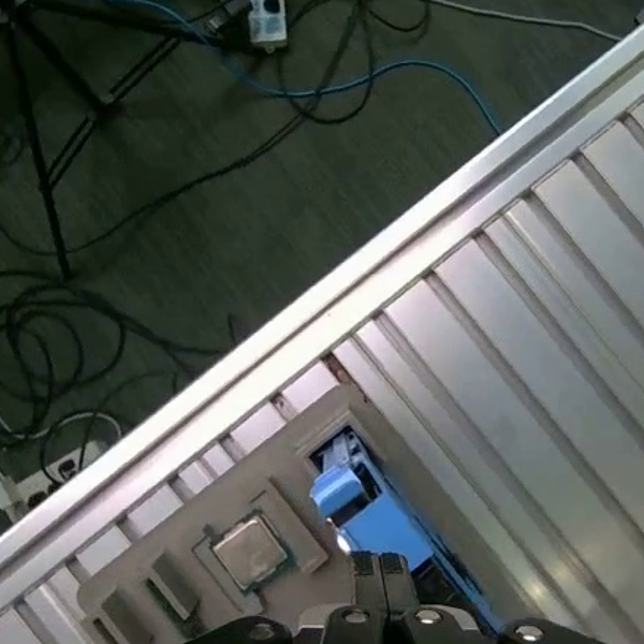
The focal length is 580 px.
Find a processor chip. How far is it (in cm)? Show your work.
Pixel: (251, 550)
Edge pixels: (225, 570), (275, 535)
Apparent size = sqrt((275 - 225)^2 + (570 - 535)^2) = 61 px
True size ≈ 3.5 cm
Distance from the camera = focal length * true size / apparent size = 580 * 3.5 / 61 = 33.3 cm
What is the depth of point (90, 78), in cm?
119.4
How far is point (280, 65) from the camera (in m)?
1.21
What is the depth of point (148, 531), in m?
0.34
